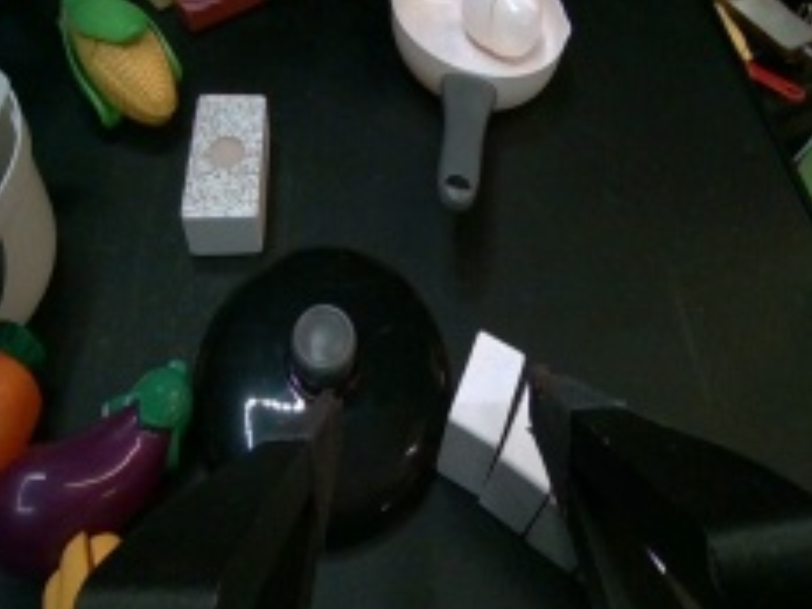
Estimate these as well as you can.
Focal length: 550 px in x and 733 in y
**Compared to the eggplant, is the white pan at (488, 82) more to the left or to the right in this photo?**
right

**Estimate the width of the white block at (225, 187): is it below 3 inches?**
Yes

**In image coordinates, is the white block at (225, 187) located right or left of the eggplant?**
right

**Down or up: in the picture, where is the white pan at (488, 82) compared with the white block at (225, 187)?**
up

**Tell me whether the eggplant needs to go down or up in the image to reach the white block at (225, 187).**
up

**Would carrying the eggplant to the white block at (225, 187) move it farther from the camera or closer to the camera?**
farther

